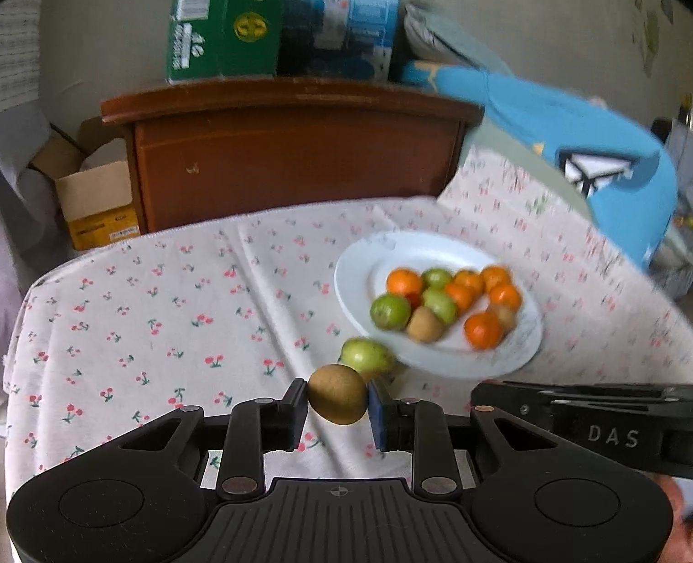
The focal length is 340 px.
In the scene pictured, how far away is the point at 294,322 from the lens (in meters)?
0.272

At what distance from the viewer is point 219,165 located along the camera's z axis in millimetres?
349

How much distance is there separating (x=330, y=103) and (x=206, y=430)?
35.5cm

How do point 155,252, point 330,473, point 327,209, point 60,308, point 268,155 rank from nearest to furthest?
point 330,473
point 60,308
point 155,252
point 268,155
point 327,209

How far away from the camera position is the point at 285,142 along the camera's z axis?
0.366m

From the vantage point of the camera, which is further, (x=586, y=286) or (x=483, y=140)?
(x=483, y=140)

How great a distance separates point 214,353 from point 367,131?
0.320m

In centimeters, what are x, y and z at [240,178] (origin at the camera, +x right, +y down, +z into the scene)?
(-12.2, -12.1, 37.1)

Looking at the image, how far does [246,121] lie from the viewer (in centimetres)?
33.0

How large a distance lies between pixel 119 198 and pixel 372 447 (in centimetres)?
47.4

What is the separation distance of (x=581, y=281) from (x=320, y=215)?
0.335 meters

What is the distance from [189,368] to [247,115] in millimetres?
264

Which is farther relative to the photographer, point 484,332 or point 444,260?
point 444,260

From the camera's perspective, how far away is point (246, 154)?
35.6 centimetres

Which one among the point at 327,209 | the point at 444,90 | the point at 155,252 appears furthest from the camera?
the point at 444,90

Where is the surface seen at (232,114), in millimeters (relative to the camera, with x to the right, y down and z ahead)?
(-120, -180, 318)

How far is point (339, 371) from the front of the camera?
145 mm

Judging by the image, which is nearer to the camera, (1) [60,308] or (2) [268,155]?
(1) [60,308]

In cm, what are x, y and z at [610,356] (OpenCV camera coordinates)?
(28.1, 7.4, 27.4)

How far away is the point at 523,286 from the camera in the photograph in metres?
0.335

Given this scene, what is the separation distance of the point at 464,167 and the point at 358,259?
0.266 metres

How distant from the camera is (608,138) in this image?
0.278m

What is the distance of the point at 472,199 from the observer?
47.0 centimetres
